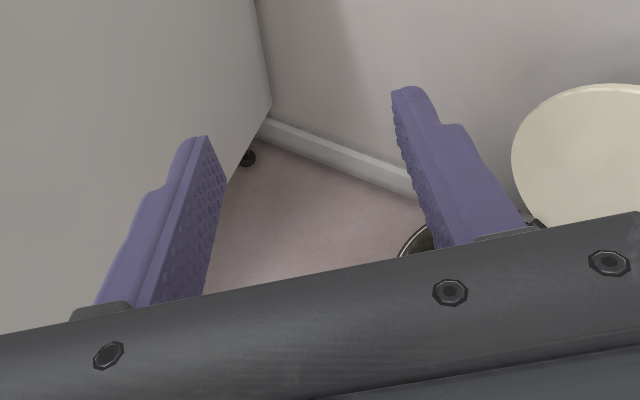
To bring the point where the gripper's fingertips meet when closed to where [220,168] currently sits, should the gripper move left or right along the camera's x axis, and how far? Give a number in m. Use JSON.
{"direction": "left", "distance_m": 0.029}

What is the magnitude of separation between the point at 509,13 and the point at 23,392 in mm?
540

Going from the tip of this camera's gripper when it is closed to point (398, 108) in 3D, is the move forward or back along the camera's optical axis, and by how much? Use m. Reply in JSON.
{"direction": "back", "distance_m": 0.020}

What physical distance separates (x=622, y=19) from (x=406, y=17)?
22.7 centimetres

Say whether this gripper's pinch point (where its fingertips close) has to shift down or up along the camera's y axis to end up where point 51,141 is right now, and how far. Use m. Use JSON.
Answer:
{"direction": "up", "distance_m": 0.029}

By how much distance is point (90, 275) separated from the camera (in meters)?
0.511

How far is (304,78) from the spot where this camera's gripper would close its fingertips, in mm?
629

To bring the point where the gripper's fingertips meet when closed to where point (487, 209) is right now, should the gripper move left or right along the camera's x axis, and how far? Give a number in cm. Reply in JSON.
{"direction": "right", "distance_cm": 3.9}

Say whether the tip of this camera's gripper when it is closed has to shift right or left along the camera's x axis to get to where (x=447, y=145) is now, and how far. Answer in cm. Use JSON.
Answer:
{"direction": "right", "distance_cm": 3.7}

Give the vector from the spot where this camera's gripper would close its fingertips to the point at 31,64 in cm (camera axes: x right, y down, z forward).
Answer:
(-21.4, -8.2, 18.2)

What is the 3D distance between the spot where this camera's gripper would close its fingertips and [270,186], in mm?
824

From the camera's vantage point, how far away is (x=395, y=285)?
0.205ft

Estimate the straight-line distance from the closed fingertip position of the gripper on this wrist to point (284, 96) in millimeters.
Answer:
704

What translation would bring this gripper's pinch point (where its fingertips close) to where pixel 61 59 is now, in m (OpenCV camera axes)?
(-0.206, -0.093, 0.206)

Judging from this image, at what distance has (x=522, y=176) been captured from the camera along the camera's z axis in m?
0.534

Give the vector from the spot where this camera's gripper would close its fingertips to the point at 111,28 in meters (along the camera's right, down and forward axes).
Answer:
(-0.183, -0.133, 0.244)

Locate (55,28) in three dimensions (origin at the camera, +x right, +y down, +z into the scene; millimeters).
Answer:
(-206, -134, 340)

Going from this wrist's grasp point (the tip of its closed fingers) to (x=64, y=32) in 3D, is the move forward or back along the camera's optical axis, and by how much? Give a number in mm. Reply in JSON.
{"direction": "forward", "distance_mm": 199}

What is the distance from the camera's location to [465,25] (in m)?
0.518

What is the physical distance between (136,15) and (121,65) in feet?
0.162
